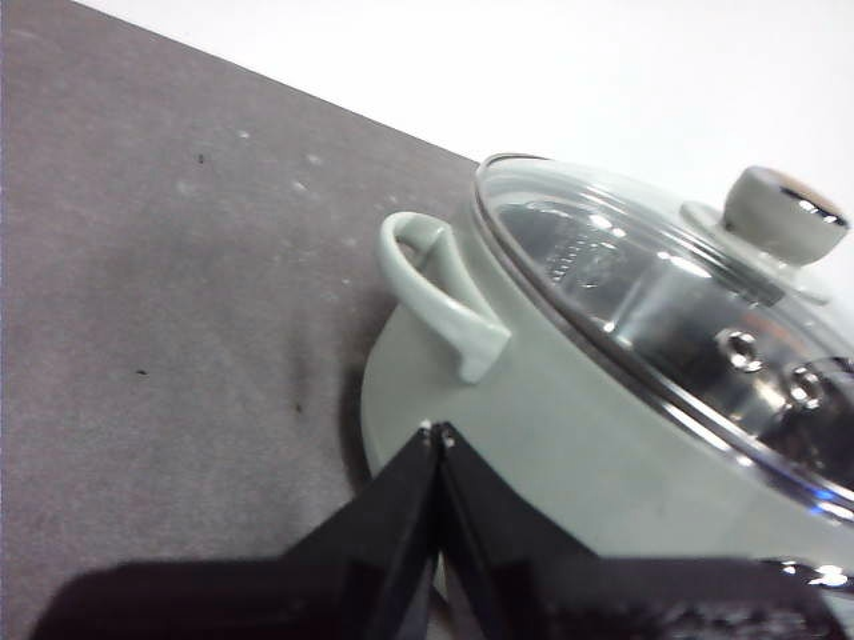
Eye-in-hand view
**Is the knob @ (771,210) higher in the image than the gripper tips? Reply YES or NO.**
YES

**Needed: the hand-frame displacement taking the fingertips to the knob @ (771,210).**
right by 13.1 centimetres, up by 2.9 centimetres, forward by 12.4 centimetres

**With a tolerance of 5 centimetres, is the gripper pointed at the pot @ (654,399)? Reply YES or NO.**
NO

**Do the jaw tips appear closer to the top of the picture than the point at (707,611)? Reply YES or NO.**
YES

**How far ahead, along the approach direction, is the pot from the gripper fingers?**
4.2 centimetres

